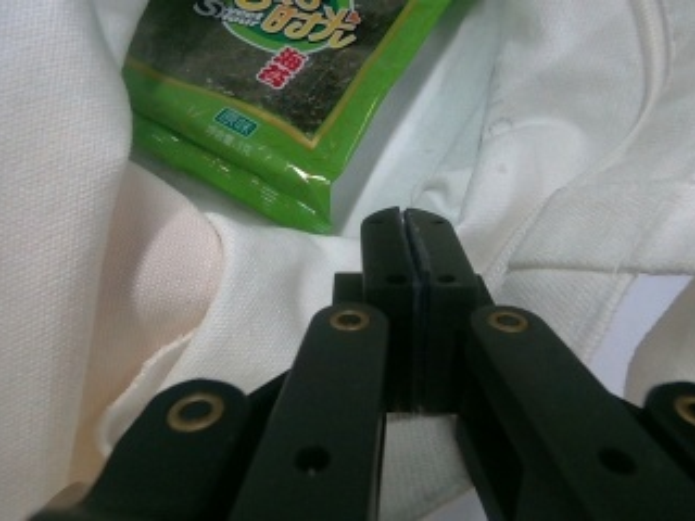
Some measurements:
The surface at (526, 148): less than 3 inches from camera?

No.

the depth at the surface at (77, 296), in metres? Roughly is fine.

0.09 metres.

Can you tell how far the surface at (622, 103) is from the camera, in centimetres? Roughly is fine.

13 centimetres.

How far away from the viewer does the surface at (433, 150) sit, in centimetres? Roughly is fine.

18 centimetres.

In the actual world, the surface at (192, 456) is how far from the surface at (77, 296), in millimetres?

46 millimetres.

